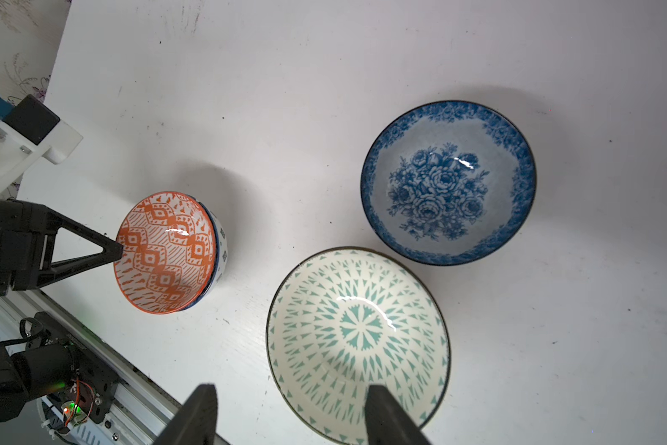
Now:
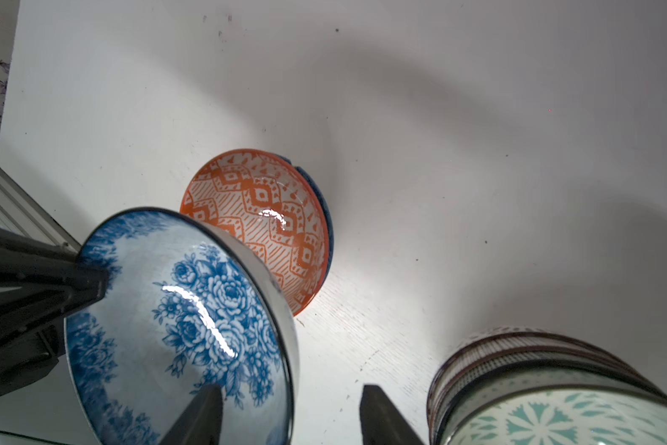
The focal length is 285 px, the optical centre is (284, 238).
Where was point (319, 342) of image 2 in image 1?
[241, 334]
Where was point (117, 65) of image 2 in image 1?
[92, 166]
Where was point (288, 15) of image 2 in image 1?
[194, 115]
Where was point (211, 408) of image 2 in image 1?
on the gripper
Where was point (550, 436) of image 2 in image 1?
[369, 331]
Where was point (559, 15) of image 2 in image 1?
[331, 87]
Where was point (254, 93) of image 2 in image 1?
[179, 163]
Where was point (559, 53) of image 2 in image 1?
[337, 105]
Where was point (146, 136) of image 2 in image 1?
[111, 208]
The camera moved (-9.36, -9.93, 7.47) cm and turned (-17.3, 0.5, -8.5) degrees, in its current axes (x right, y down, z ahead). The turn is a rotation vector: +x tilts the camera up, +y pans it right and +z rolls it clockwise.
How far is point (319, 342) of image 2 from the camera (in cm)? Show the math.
In image 1: (241, 334)
Lens distortion: small
With the camera's turn undone = (241, 334) rotated by (17.3, -0.5, 8.5) degrees = (234, 238)
Shift in y = 238 − 342 = -104 px
Pixels from centre = 238 − 238 = 0 px
Depth = (focal length × move down − pixels from centre × move ahead) / shift = (285 × (-9.93) − 0 × 7.47) / (-104) = (-2830.05 − 0) / (-104) = -2830.05 / (-104) = 27.2 cm
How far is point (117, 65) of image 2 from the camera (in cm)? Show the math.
In image 1: (92, 166)
Lens distortion: small, but non-square pixels can throw off triangulation
Depth ≈ 31.0 cm
